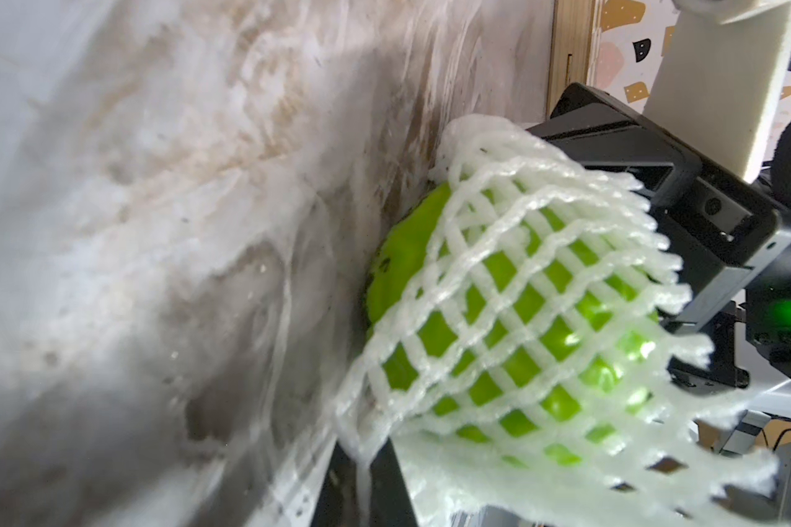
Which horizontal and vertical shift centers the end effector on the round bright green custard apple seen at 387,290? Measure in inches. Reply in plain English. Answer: Aiming the tool tip at the round bright green custard apple seen at 387,290 without moving forward requires 0.2 inches to the right and 1.0 inches up.
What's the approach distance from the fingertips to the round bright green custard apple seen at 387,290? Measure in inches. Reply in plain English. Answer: The forward distance from the fingertips along the approach axis to the round bright green custard apple seen at 387,290 is 0.9 inches.
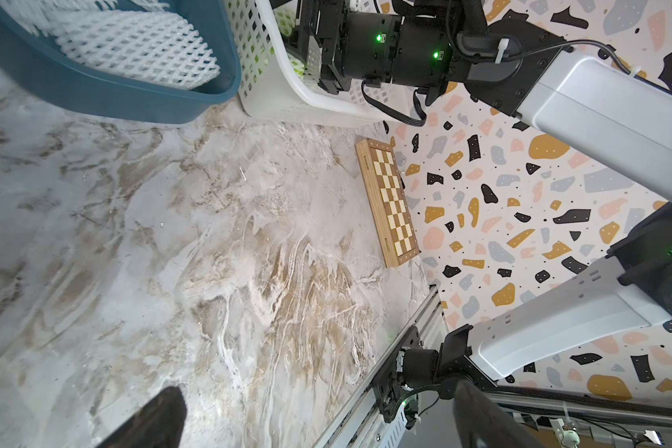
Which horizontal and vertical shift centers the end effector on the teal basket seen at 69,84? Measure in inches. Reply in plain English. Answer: Aiming the tool tip at the teal basket seen at 69,84 without moving forward requires 6.1 inches to the left and 3.8 inches up.
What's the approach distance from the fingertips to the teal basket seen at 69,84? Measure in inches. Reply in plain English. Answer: The forward distance from the fingertips along the approach axis to the teal basket seen at 69,84 is 5.0 inches.
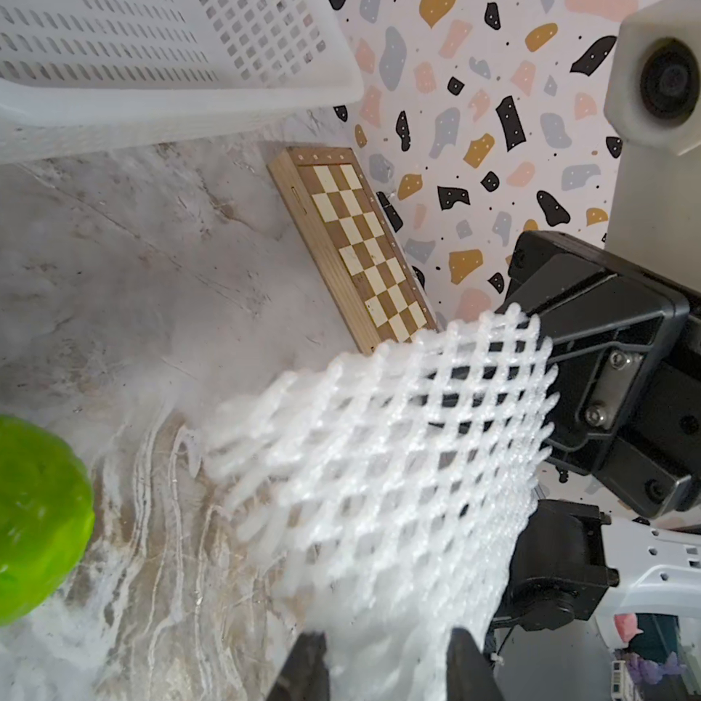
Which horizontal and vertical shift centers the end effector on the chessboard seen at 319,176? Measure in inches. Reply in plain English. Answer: Aiming the tool tip at the chessboard seen at 319,176 without moving forward requires 2.6 inches to the left and 1.5 inches up.
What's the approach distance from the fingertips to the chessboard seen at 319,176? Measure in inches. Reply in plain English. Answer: The forward distance from the fingertips along the approach axis to the chessboard seen at 319,176 is 16.8 inches.
